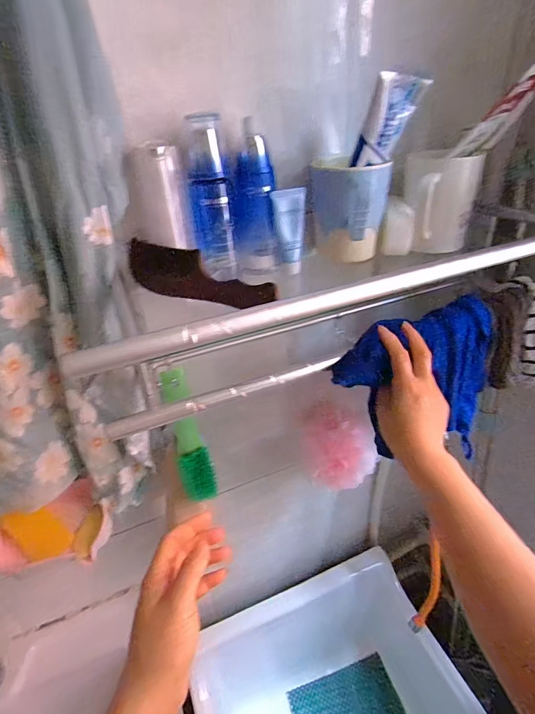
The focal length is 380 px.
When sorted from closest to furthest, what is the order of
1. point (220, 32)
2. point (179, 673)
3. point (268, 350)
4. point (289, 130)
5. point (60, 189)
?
point (179, 673) < point (60, 189) < point (220, 32) < point (289, 130) < point (268, 350)

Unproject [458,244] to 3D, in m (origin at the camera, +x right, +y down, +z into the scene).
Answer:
(0.233, -0.137, 0.461)

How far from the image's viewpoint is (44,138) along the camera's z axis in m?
0.309

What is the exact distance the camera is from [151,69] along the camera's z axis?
1.159 feet

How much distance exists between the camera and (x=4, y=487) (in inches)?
16.87

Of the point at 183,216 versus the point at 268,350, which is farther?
the point at 268,350

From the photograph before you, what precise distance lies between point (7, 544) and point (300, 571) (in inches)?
25.74

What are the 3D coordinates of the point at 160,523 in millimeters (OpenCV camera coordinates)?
(-209, 324, 735)

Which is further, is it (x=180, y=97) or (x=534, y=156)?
(x=534, y=156)

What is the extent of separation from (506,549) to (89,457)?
450 mm

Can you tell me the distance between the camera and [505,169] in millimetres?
553

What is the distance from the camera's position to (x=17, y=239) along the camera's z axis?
1.127 ft

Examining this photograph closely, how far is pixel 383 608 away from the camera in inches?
36.23

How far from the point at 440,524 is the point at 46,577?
2.123 feet

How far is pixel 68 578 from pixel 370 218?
2.481 ft

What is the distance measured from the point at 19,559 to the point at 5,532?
3.7 centimetres

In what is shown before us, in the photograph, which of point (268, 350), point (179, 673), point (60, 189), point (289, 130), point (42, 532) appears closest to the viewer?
point (179, 673)

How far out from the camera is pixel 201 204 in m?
0.391

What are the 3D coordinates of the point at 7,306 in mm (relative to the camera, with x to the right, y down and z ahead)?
(-245, -48, 355)

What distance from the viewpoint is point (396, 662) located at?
0.908 m

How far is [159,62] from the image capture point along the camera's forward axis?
355mm

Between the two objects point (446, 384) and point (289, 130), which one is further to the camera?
point (446, 384)

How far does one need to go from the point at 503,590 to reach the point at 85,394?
0.446 metres
